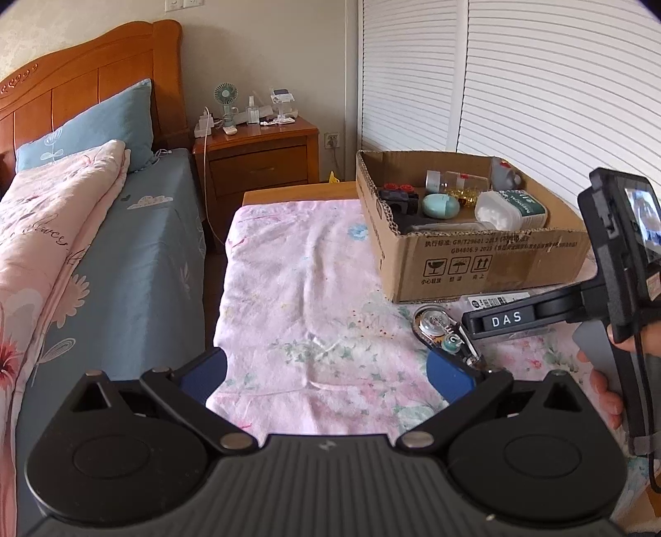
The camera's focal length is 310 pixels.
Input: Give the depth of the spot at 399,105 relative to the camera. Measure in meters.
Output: 1.083 m.
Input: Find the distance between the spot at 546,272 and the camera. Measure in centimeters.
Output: 27.5 cm.
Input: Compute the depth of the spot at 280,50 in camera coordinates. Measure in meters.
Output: 1.141 m.
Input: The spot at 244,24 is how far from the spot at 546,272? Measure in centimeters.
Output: 148.1 cm.
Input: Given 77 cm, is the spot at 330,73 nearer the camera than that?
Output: Nope.
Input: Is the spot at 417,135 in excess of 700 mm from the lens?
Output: Yep.
